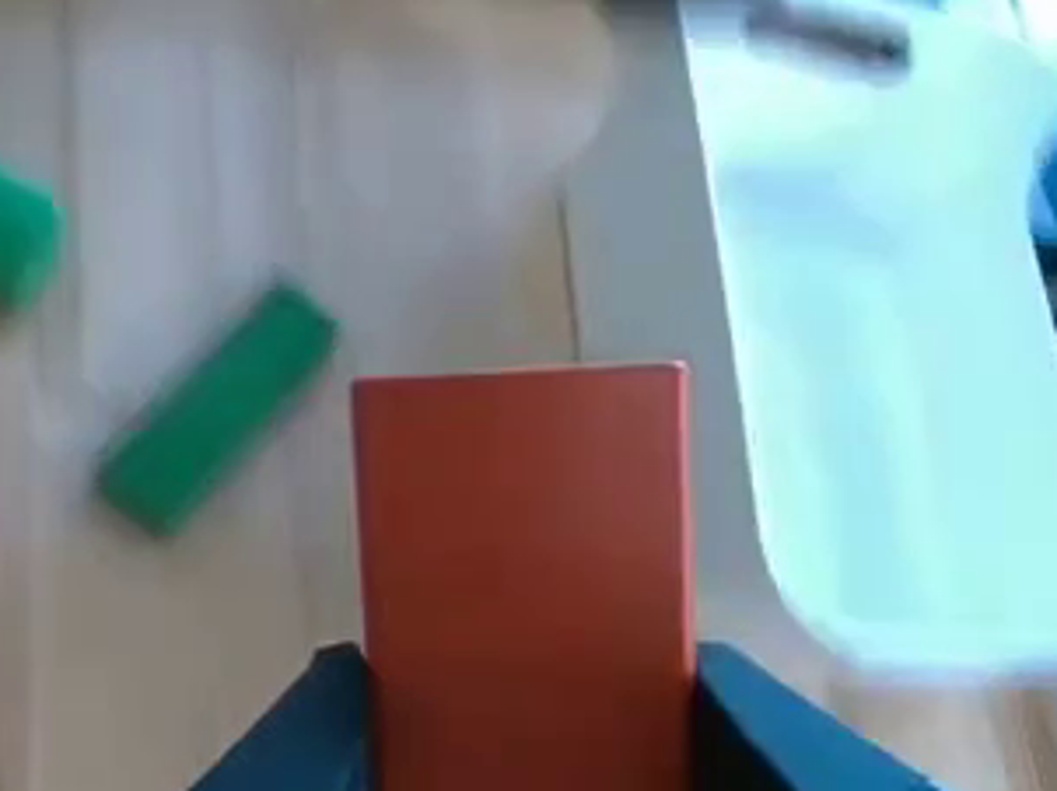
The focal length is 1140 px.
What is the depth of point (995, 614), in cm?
34.3
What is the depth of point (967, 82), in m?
0.36
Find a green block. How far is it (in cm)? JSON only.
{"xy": [204, 418], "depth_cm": 28.5}
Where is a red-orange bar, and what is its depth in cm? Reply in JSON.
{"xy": [523, 505], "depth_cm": 10.1}
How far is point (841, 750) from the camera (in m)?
0.08
